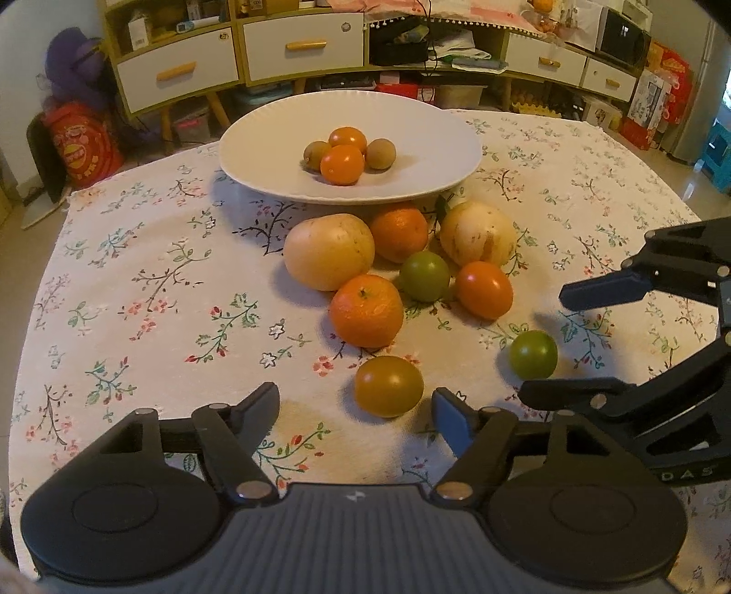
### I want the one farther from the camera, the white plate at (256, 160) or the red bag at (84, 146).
red bag

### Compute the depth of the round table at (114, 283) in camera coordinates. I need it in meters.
0.199

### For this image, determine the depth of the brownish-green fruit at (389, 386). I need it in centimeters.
14.5

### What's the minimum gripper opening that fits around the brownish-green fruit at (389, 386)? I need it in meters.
0.032

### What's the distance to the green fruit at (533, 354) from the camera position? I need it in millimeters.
156

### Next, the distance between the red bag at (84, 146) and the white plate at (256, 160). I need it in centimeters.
107.5

